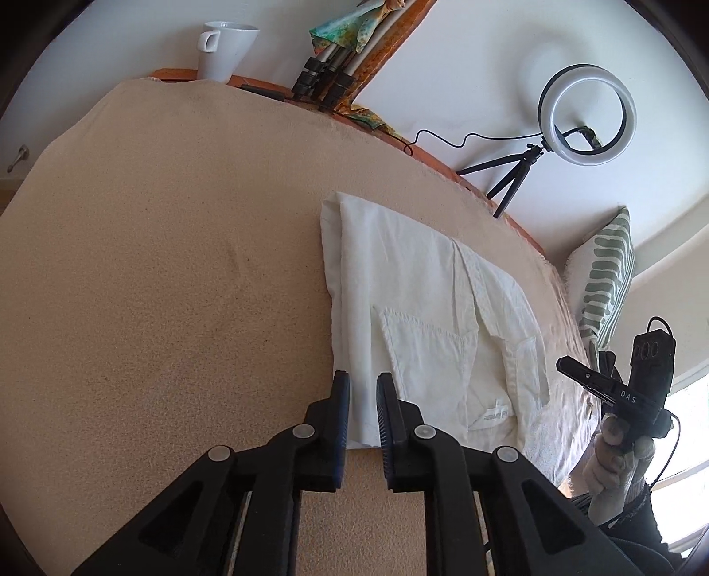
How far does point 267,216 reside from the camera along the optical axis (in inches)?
7.76

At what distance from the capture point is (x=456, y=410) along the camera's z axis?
0.16 m

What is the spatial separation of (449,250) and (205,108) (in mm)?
305

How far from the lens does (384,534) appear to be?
13.5cm

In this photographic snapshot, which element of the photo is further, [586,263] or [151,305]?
[586,263]

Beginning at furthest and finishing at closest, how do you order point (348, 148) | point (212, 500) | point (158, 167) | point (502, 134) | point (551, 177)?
point (551, 177)
point (502, 134)
point (348, 148)
point (158, 167)
point (212, 500)

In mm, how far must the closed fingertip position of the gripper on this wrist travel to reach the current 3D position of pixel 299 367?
48

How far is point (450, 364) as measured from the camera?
17.1 cm

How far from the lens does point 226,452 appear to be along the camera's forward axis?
2.52 inches

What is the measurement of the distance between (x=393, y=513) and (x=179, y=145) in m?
0.34

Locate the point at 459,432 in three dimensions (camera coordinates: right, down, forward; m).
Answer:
(0.066, 0.084, 0.157)

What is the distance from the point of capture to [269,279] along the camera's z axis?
176 mm

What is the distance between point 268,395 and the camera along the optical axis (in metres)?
0.14

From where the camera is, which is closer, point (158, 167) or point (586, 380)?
point (158, 167)

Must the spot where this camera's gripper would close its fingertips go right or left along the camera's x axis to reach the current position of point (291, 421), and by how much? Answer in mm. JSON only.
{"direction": "left", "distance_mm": 38}

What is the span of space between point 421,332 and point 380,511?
124 millimetres

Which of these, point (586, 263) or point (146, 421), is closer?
point (146, 421)

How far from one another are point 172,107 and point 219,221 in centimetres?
19.2

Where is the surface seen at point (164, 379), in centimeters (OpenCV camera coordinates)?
(-10.4, 4.0, 11.6)

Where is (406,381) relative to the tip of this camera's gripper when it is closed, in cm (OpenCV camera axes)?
(2.8, 0.9, 1.9)

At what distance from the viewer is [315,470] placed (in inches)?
2.53

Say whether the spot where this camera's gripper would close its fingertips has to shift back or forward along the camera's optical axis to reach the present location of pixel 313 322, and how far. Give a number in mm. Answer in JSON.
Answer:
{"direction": "forward", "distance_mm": 50}

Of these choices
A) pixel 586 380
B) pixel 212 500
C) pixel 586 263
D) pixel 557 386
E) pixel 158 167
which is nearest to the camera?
pixel 212 500

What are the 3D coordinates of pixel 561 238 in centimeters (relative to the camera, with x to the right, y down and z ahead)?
(74.5, -24.3, 77.5)

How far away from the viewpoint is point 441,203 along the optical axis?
376mm

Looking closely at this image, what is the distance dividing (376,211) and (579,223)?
3.045ft

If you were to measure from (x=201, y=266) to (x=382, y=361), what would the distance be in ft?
0.41
